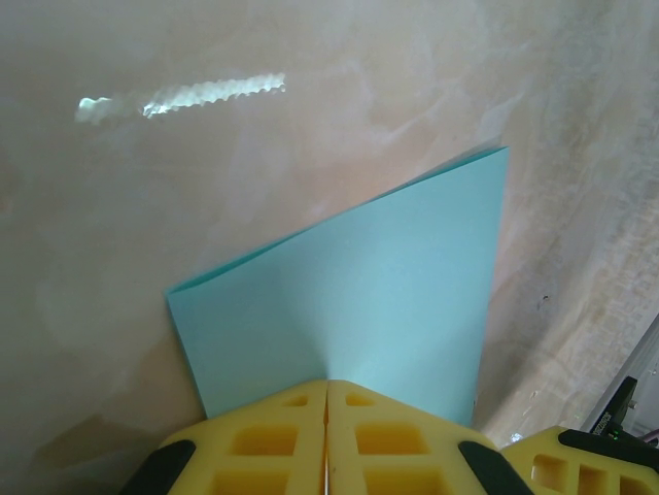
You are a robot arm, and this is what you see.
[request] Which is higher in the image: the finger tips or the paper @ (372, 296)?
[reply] the paper @ (372, 296)
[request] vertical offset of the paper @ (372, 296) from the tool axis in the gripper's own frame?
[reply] up: 0.9 inches
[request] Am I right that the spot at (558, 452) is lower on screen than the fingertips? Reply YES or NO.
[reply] YES
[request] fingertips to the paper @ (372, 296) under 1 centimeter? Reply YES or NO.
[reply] NO
